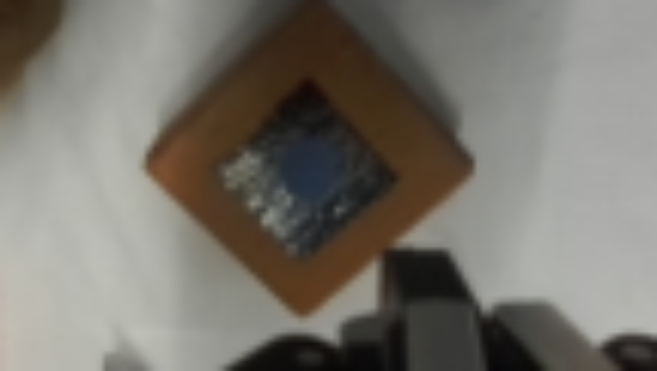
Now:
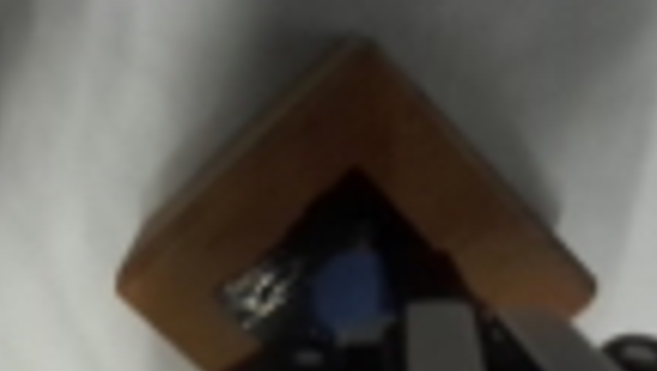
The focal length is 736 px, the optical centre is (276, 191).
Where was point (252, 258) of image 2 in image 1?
[237, 142]
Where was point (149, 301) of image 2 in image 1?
[165, 174]
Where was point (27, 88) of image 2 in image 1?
[77, 30]
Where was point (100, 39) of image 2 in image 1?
out of view
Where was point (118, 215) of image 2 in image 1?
[142, 124]
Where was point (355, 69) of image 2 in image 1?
[307, 11]
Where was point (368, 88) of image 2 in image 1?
[315, 24]
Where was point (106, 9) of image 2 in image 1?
out of view
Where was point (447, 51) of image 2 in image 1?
[376, 3]
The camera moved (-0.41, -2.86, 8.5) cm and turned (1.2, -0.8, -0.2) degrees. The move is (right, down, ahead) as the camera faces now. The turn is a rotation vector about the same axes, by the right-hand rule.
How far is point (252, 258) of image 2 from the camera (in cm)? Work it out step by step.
Same point in image 1: (237, 142)
Lens distortion: small
Corrected for the turn = (237, 142) rotated by (-1.2, 0.8, 0.2) degrees = (247, 157)
Shift in y = 157 - 258 = -101 px
Pixels from centre = 157 - 191 = -34 px
Depth = (focal length * move down - pixels from centre * move ahead) / shift = (736 * (-2.86) - (-34) * 8.5) / (-101) = (-2104.96 - (-289)) / (-101) = -1815.96 / (-101) = 18.0 cm
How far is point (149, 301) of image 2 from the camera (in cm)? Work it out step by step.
Same point in image 1: (165, 174)
Lens distortion: small
Corrected for the turn = (165, 174) rotated by (-1.2, 0.8, 0.2) degrees = (176, 189)
Shift in y = 189 - 301 = -112 px
Pixels from centre = 189 - 191 = -2 px
Depth = (focal length * move down - pixels from centre * move ahead) / shift = (736 * (-2.86) - (-2) * 8.5) / (-112) = (-2104.96 - (-17)) / (-112) = -2087.96 / (-112) = 18.6 cm
